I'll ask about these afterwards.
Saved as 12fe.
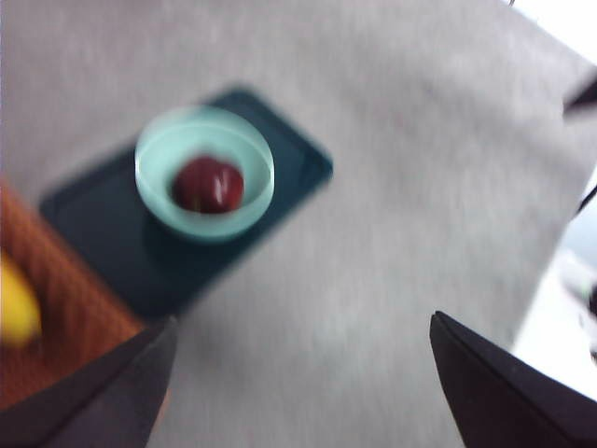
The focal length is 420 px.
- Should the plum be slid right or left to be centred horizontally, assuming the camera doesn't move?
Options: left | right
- right
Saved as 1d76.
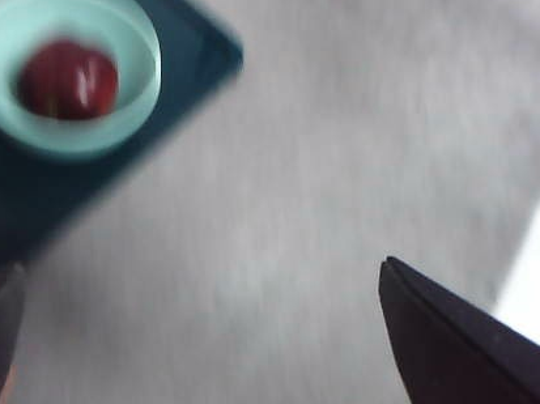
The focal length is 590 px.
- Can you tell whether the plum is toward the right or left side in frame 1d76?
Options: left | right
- left
